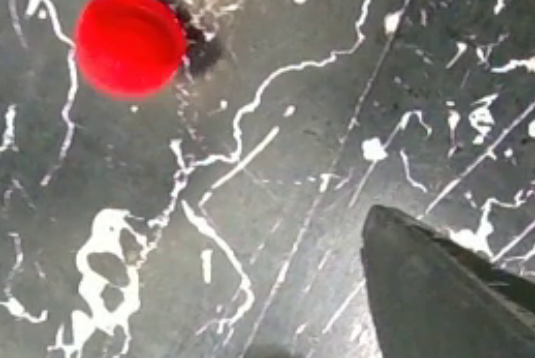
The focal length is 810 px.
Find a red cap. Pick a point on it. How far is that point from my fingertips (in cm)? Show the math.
Where the fingertips would meet: pixel (143, 232), depth ~ 14.9 cm
Red cap: pixel (129, 34), depth ~ 22.4 cm
Forward = object depth - fingertip depth = 22.4 - 14.9 = 7.5 cm
Right of the fingertips ~ -0.5 cm
Down from the fingertips ~ -4.5 cm
Straight-line distance = sqrt(forward**2 + right**2 + down**2) = sqrt(7.5**2 + (-0.5)**2 + (-4.5)**2) = 8.8 cm
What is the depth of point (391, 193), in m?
0.230
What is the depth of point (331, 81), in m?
0.232
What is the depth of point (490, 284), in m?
0.104
